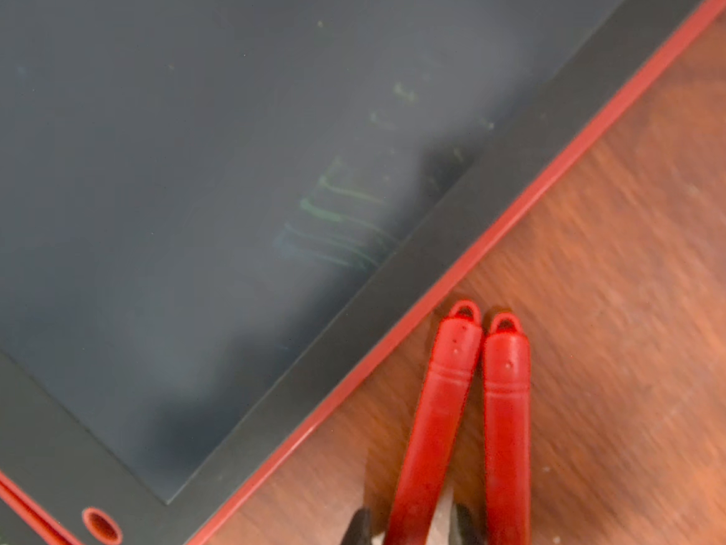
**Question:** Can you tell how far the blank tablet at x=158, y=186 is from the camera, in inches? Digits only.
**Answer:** 3.6

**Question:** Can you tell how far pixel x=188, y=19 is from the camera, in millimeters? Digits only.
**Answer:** 84

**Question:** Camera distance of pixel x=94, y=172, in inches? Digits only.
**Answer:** 3.7

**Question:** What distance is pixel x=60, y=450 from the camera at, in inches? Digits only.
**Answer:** 4.2

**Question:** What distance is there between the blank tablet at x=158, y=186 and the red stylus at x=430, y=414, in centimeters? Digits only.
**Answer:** 6.9

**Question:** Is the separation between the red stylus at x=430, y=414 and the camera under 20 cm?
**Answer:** Yes

